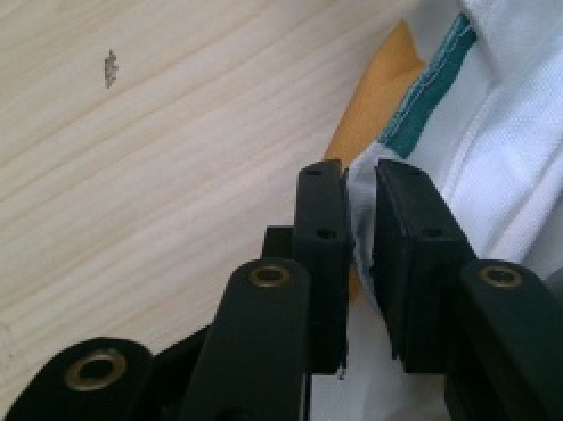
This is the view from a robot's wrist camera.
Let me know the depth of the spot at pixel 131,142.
That's 0.194 m.

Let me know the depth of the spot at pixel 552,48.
That's 0.107 m.

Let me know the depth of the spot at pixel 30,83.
That's 0.212 m.

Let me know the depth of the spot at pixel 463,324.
That's 0.073 m.

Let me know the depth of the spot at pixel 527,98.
That's 0.109 m.

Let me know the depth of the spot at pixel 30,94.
That's 0.211 m.

